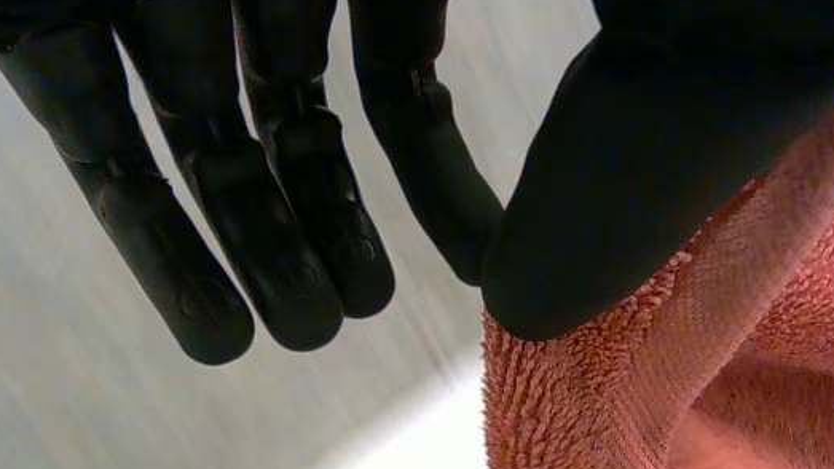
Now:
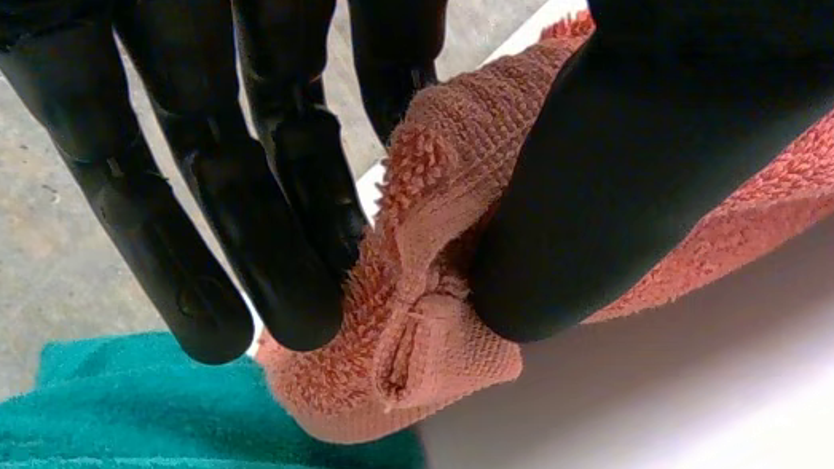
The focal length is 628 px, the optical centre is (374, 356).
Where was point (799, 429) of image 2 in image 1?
out of view
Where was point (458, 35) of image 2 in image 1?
hidden
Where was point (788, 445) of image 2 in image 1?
out of view
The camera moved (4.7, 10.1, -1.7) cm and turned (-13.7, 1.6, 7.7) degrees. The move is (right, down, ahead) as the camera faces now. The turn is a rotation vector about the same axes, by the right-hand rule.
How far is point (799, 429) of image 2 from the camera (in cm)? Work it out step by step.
Same point in image 1: out of view, so can't triangulate
Depth by eye ≈ 18.0 cm
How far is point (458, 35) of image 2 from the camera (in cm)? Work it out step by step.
Same point in image 1: hidden, so can't triangulate
Depth by eye ≈ 63.3 cm
